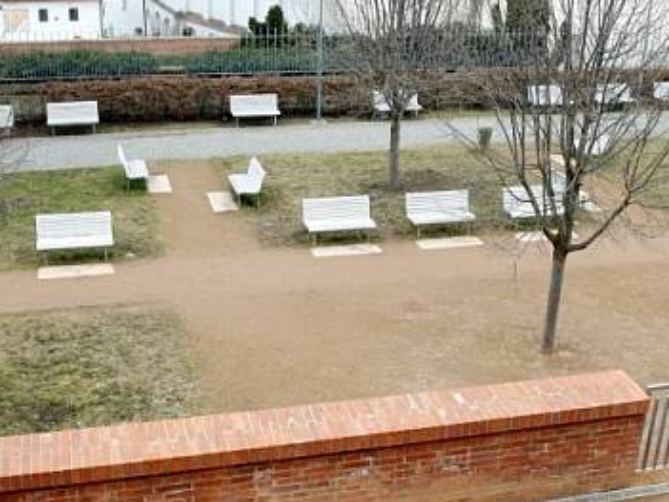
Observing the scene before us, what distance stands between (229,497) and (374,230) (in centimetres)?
953

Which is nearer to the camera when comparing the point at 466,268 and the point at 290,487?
the point at 290,487

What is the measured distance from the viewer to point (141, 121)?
70.6 feet

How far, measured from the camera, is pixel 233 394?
396 inches

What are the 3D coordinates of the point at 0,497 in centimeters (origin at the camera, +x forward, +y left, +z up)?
(538, 187, -138)

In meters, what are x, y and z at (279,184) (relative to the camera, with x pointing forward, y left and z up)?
(17.28, 0.99, 1.21)

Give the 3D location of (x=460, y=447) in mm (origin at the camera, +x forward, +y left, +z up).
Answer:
(6101, -816, -1270)

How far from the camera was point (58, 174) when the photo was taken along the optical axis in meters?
17.5

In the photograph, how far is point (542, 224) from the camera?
10.9 m

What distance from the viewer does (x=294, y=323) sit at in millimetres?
11814

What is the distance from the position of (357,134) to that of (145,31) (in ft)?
131

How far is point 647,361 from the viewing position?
1104 centimetres

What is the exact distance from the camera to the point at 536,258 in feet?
46.6

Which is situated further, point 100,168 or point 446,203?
point 100,168

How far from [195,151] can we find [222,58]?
163 inches

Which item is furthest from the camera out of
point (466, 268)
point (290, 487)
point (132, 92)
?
point (132, 92)

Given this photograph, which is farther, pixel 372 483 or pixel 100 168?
pixel 100 168

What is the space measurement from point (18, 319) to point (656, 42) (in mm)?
14848

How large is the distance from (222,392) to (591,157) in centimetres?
490

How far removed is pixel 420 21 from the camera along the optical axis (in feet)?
56.6

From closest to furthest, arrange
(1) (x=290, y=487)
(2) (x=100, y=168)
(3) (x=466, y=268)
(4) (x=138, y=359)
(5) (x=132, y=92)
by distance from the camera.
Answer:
(1) (x=290, y=487) < (4) (x=138, y=359) < (3) (x=466, y=268) < (2) (x=100, y=168) < (5) (x=132, y=92)

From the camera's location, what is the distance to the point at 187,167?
60.3ft

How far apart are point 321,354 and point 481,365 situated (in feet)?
6.07
